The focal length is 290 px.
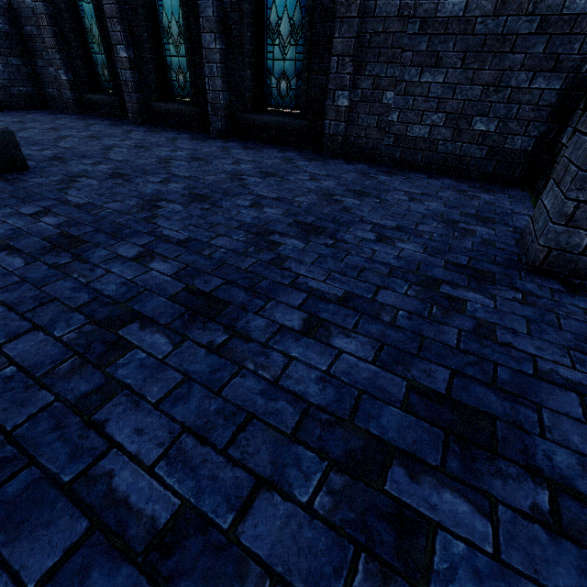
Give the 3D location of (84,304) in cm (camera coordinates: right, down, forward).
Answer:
(-128, 6, 180)

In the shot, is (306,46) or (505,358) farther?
(306,46)

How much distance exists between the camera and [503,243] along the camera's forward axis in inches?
114

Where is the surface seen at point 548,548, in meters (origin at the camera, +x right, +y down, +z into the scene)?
(0.82, 0.82, 0.95)

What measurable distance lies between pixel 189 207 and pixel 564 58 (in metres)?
5.29

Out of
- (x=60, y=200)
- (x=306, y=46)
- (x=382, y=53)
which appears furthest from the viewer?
(x=306, y=46)

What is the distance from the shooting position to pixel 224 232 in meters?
2.75

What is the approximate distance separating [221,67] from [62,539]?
785 cm

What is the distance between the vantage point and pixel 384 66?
4914 millimetres

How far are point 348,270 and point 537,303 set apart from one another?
134 cm

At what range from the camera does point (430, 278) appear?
228 centimetres

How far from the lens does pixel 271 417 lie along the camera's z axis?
1259 mm

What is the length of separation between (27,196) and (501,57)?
6413mm

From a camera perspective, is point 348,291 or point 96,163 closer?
point 348,291

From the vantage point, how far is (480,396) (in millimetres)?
1407

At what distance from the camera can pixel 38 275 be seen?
2.02m

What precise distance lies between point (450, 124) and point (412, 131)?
23.6 inches

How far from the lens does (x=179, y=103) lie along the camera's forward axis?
757 centimetres

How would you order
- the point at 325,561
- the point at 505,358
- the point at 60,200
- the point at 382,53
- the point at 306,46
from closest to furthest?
1. the point at 325,561
2. the point at 505,358
3. the point at 60,200
4. the point at 382,53
5. the point at 306,46

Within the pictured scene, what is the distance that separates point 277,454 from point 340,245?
75.8 inches

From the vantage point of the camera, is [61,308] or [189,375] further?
[61,308]

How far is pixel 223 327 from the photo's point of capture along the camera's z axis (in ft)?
5.57

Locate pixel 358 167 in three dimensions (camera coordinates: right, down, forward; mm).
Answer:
(1171, -2284, 5316)
